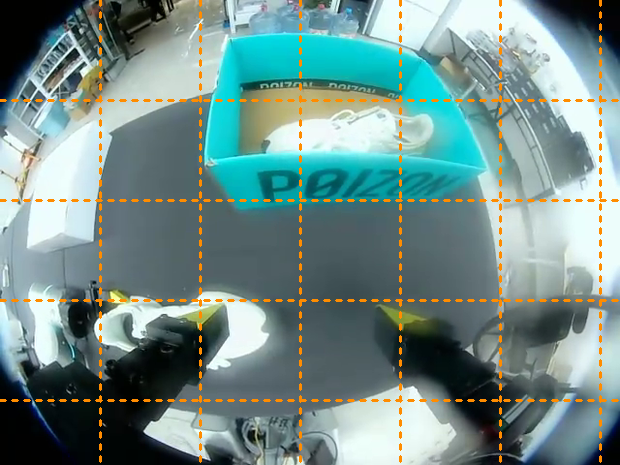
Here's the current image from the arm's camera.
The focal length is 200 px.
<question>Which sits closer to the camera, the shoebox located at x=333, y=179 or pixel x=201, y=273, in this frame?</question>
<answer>The shoebox located at x=333, y=179</answer>
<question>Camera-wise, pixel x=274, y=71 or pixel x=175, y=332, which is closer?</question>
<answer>Pixel x=175, y=332</answer>
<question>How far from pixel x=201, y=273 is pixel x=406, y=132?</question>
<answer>44.6 centimetres</answer>
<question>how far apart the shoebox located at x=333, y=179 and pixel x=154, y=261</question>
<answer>33.4 centimetres</answer>
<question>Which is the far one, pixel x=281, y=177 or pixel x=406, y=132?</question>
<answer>Pixel x=406, y=132</answer>
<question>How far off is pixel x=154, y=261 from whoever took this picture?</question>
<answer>29.8 centimetres</answer>
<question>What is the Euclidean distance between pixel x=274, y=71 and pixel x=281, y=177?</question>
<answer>28.7 centimetres</answer>
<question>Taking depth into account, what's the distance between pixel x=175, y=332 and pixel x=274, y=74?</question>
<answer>45.7 centimetres</answer>
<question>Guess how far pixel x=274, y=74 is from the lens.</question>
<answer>32.6 centimetres</answer>
